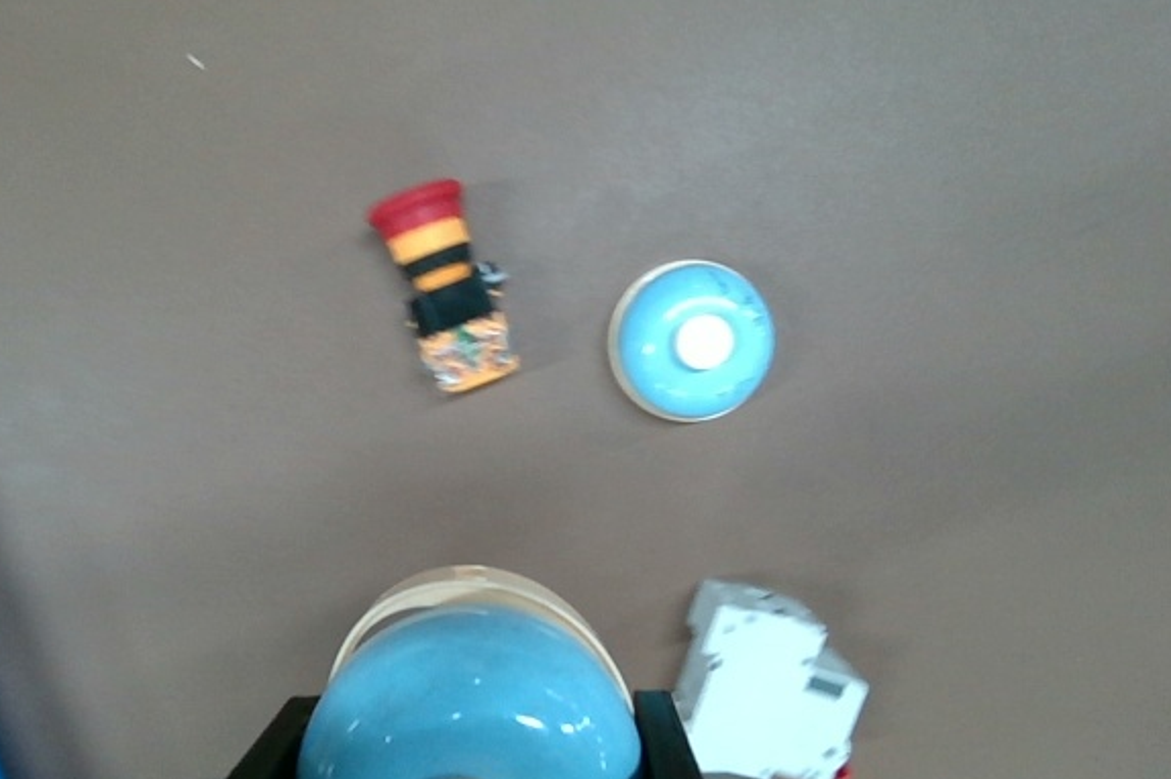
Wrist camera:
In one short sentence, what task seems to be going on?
The robot seems to be picking up or putting down a blue bell.

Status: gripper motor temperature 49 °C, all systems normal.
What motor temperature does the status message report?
49 °C

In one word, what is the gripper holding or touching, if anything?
Bell

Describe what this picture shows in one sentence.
A gripper has a shiny blue domed bell between its black fingers above a grey-brown surface, where a smaller blue bell with a white button, a white circuit breaker and a red, yellow and black striped object are lying.

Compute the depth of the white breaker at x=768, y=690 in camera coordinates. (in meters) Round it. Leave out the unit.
0.31

